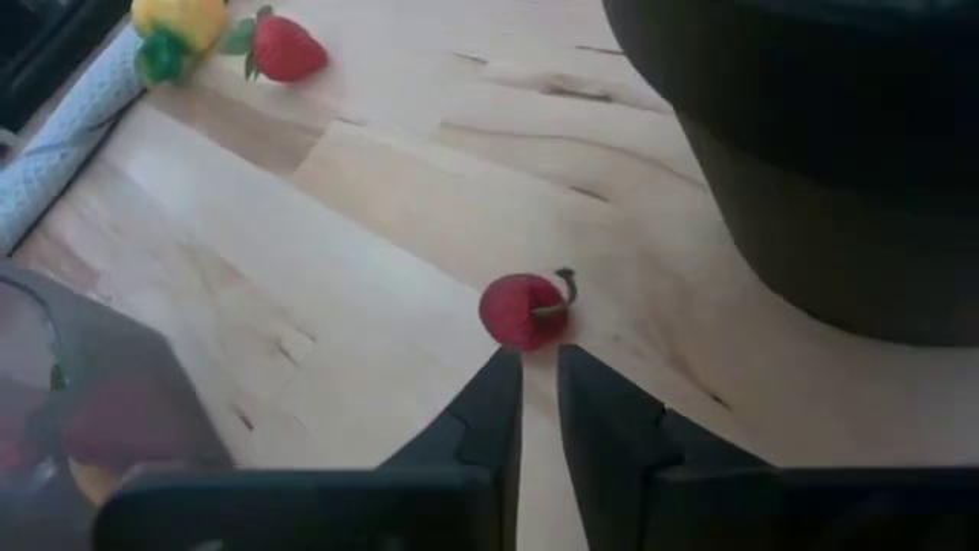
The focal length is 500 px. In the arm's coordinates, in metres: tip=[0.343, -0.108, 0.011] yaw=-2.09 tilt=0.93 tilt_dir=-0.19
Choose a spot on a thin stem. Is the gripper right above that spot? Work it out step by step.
Thin stem: at (566, 273)
Where the gripper would land: (571, 394)
Offset right in the image: about 0.001 m
Offset up in the image: about 0.036 m
Image right, in the arm's axes = (cos(yaw), sin(yaw)) = (cos(-2.09), sin(-2.09)) = (-0.496, -0.868)
Image up, in the arm's axes = (-sin(yaw), cos(yaw)) = (0.868, -0.496)
Move = offset right * image right + offset up * image up = 0.001 * (-0.496, -0.868) + 0.036 * (0.868, -0.496) = (0.031, -0.019) m
Target = tip + move = (0.343, -0.108) + (0.031, -0.019) = (0.374, -0.127) m
Length of the move = sqrt(0.031^2 + (-0.019)^2) = 0.036 m
Lined up (within 0.02 m)? 0.036 >= 0.02, so no
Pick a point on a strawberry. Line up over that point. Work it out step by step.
Strawberry: at (525, 306)
Where the gripper would land: (571, 394)
Offset right in the image: about -0.008 m
Offset up in the image: about 0.022 m
Image right, in the arm's axes = (cos(yaw), sin(yaw)) = (cos(-2.09), sin(-2.09)) = (-0.496, -0.868)
Image up, in the arm's axes = (-sin(yaw), cos(yaw)) = (0.868, -0.496)
Move = offset right * image right + offset up * image up = -0.008 * (-0.496, -0.868) + 0.022 * (0.868, -0.496) = (0.023, -0.004) m
Target = tip + move = (0.343, -0.108) + (0.023, -0.004) = (0.366, -0.112) m
Length of the move = sqrt(0.023^2 + (-0.004)^2) = 0.023 m
Lined up to begin with (within 0.02 m)? 0.023 >= 0.02, so no
